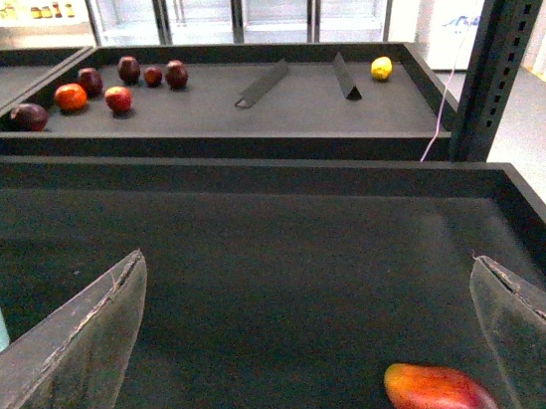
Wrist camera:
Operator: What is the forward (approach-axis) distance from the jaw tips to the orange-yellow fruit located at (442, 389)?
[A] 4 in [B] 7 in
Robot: B
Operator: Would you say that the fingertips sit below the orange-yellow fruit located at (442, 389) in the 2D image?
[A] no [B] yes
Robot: A
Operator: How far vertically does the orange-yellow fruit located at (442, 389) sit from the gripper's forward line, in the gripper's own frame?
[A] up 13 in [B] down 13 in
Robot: B
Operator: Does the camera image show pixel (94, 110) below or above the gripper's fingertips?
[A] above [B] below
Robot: A
